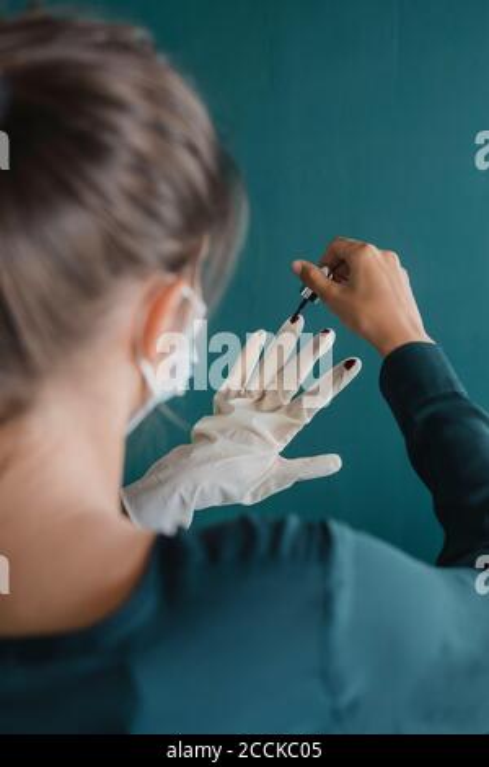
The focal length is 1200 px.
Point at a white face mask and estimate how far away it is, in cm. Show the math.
Position in the image: (173, 361)
Opposite edges: (127, 434), (202, 301)
Span in the image = sqrt((202 - 127)^2 + (434 - 301)^2) = 153 px
Actual span: about 12.0 cm
Distance = focal length * actual span / span in the image = 1200 * 12.0 / 153 = 94.1 cm
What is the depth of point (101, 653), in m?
0.80
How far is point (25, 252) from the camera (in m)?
0.77
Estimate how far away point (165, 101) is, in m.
0.81
